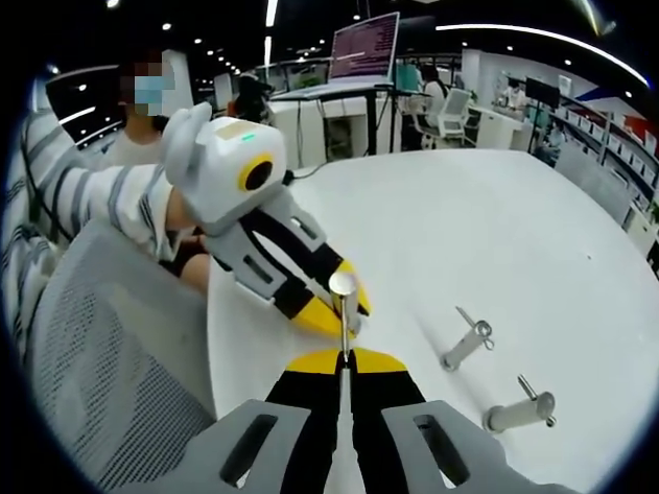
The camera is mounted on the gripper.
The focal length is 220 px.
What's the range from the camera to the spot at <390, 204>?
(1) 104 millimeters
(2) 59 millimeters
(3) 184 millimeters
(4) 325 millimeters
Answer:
(4) 325 millimeters
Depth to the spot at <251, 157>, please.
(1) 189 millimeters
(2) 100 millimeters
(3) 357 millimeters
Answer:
(2) 100 millimeters
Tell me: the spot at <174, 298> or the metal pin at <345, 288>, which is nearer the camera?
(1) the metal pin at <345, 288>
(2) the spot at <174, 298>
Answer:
(1) the metal pin at <345, 288>
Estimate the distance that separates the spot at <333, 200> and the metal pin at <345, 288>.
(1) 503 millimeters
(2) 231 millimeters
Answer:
(2) 231 millimeters
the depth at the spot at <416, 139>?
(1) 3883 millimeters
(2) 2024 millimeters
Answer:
(2) 2024 millimeters
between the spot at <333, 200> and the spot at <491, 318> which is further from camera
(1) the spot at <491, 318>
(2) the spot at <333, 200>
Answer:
(2) the spot at <333, 200>
